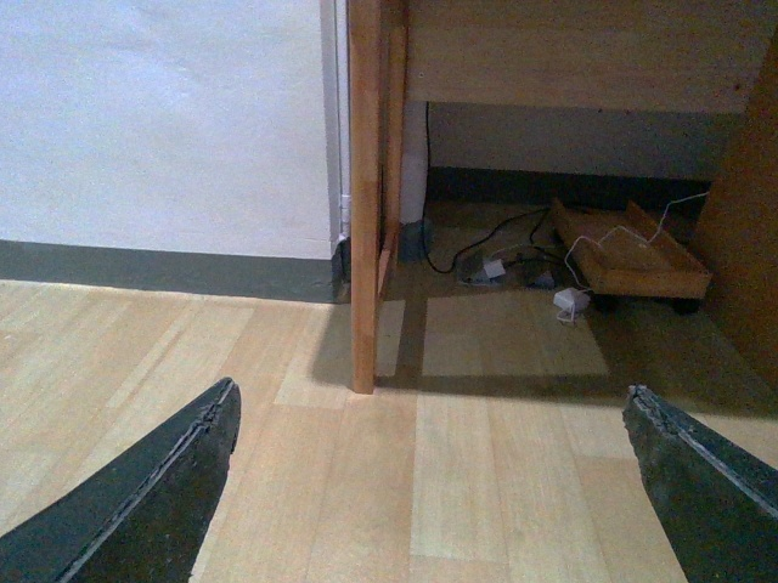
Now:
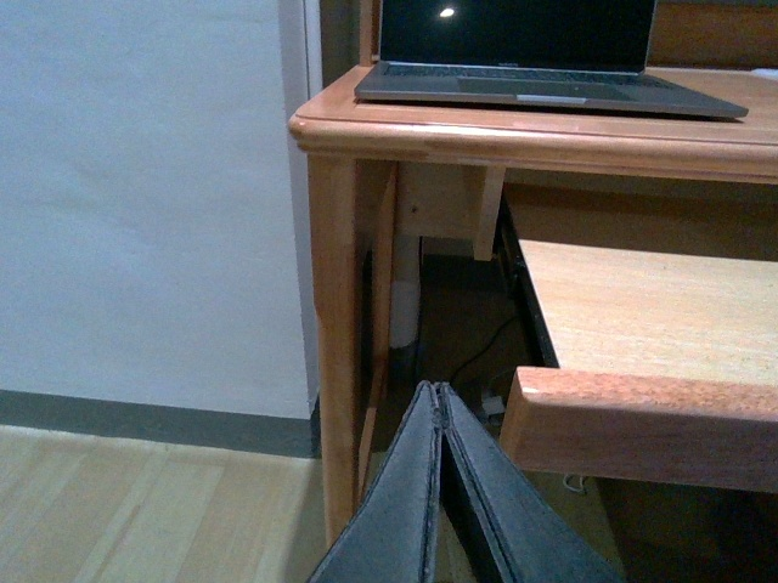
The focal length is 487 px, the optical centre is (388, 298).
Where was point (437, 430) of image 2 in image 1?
on the gripper
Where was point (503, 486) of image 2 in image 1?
on the gripper
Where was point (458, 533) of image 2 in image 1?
on the gripper
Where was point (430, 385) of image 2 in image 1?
on the gripper
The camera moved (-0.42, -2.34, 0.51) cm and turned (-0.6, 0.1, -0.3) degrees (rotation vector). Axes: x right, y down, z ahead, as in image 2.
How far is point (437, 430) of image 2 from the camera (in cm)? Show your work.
Same point in image 1: it moves with the camera, so can't triangulate
Depth ≈ 8.2 cm
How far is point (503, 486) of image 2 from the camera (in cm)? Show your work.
Same point in image 1: it moves with the camera, so can't triangulate
Depth ≈ 7.0 cm
